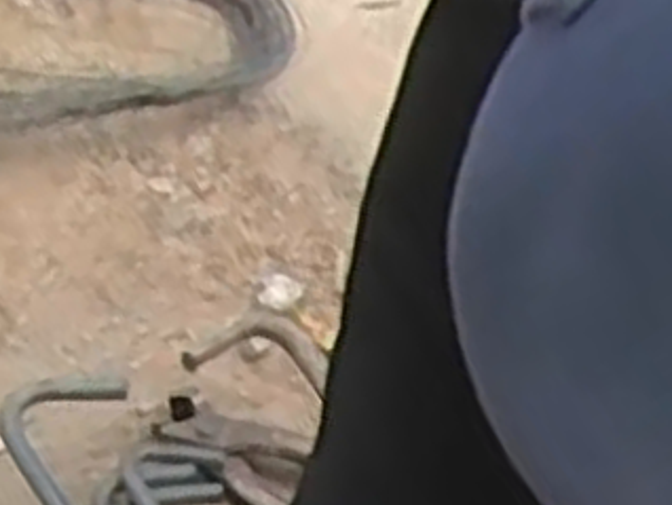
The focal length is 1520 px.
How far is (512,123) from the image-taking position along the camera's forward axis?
251mm

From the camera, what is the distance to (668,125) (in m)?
0.207

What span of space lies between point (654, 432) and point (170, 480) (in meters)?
0.434

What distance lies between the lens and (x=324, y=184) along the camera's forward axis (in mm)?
807

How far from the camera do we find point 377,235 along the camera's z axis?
37.2 centimetres

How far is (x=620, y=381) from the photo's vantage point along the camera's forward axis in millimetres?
215

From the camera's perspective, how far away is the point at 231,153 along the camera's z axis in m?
0.847

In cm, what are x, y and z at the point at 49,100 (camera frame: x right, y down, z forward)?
(-15.7, -8.3, 83.9)

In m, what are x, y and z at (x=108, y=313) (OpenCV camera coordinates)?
(-0.111, 0.030, 0.743)

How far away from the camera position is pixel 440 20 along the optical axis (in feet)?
1.191

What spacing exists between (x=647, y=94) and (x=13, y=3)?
78.5cm

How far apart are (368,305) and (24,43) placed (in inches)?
23.12

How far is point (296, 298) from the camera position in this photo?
2.498 feet

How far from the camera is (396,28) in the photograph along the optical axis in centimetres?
89.3

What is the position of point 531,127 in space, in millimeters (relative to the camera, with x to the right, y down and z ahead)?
(30, -19, 238)
